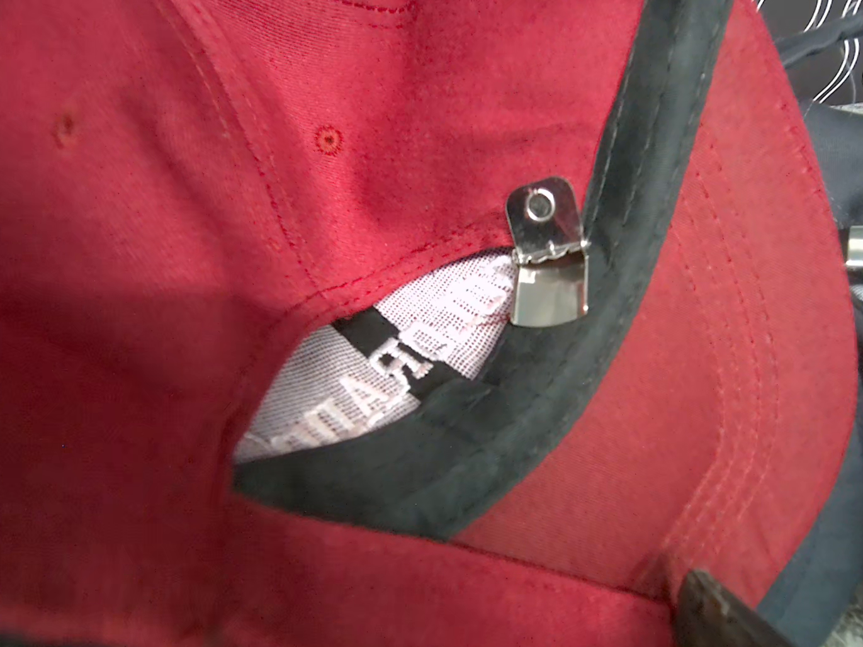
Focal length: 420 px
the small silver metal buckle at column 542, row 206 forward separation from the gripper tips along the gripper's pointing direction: 4.0 cm
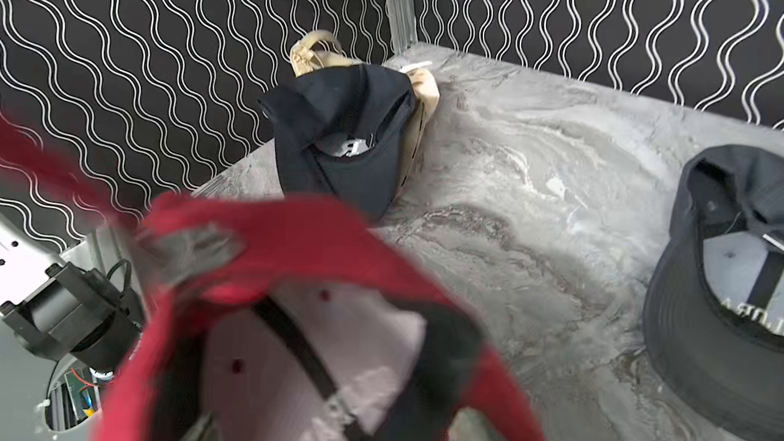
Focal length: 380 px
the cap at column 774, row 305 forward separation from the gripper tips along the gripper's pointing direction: 20.4 cm
